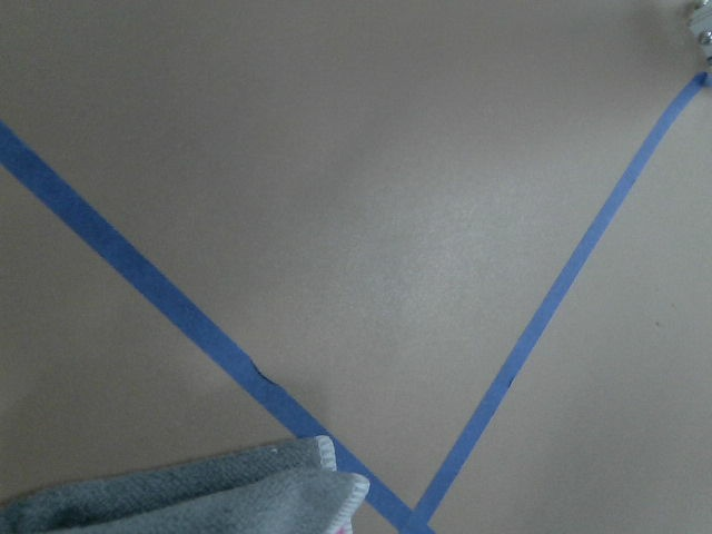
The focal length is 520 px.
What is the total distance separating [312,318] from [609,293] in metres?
0.181

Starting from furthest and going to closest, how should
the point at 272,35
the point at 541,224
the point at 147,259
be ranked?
1. the point at 541,224
2. the point at 272,35
3. the point at 147,259

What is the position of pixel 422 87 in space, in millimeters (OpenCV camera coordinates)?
(32, -87, 248)

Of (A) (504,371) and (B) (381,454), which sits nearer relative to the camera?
(B) (381,454)

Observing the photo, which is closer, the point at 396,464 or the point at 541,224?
the point at 396,464

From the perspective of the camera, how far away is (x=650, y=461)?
11.58 inches

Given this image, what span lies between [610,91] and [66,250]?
0.304 metres

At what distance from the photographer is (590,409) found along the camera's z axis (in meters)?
0.276

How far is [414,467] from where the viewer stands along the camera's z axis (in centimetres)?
22.4

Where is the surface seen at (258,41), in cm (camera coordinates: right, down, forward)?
(-4.0, -9.4, 21.2)

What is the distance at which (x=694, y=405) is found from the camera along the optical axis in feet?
1.044

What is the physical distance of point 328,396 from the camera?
0.210 metres

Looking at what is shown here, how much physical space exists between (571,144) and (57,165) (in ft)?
0.834

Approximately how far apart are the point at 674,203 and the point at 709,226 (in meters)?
0.038

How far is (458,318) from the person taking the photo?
243 mm

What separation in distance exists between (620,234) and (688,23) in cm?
17.9

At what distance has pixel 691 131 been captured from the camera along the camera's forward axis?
34.7 centimetres

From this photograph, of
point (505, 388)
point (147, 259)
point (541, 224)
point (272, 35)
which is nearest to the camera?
point (147, 259)

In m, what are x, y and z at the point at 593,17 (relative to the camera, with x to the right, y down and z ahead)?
(0.144, -0.153, 0.313)

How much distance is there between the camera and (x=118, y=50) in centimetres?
18.8

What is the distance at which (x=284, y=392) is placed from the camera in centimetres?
20.2

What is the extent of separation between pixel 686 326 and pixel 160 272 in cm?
31.1

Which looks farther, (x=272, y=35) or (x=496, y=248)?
(x=496, y=248)
